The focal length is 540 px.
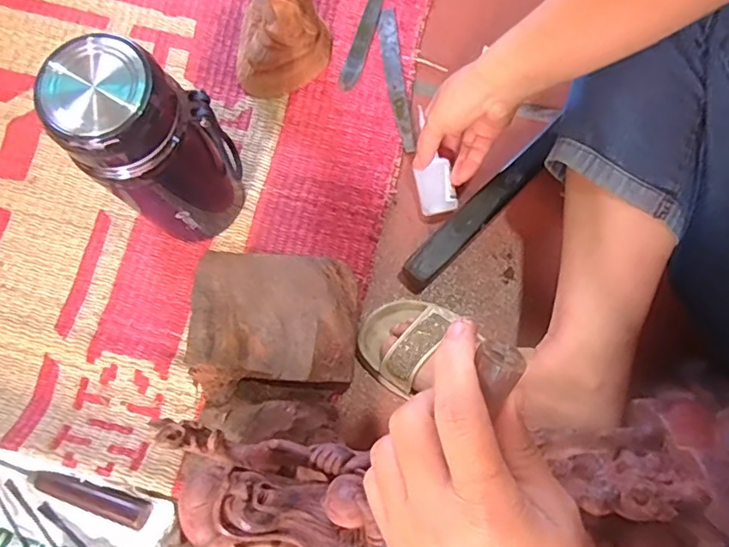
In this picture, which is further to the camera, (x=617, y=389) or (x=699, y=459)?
(x=617, y=389)

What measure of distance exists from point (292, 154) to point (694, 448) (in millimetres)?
437

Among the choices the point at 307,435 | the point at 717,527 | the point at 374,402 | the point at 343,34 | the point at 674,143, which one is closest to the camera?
the point at 717,527

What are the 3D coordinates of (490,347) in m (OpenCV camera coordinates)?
(0.050, 0.029, 0.213)

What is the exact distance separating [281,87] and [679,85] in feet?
1.23

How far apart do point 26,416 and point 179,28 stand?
43.2 centimetres

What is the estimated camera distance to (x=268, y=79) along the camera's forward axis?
565mm

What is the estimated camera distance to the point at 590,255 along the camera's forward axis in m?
0.41

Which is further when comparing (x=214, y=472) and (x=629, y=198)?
(x=629, y=198)

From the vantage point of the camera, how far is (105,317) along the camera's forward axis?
0.53 meters

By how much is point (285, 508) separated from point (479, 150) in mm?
347

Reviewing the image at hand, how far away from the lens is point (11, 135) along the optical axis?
1.872 ft

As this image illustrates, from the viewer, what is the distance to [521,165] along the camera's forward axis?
525 millimetres

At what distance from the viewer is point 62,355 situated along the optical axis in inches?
20.59

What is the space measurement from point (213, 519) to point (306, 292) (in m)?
0.18

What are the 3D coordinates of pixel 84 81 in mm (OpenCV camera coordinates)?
(-184, -126, 352)

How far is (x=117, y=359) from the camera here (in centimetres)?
52.2

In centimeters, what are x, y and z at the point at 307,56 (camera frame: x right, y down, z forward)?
(-6.0, -22.8, 56.4)

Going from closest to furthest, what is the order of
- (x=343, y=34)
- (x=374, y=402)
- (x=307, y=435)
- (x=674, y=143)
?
(x=674, y=143), (x=307, y=435), (x=374, y=402), (x=343, y=34)

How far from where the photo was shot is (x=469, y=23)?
1.969 feet

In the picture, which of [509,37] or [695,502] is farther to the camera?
[509,37]

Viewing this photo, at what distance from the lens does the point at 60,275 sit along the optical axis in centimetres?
54.5

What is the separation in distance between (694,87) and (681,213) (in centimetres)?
8.7
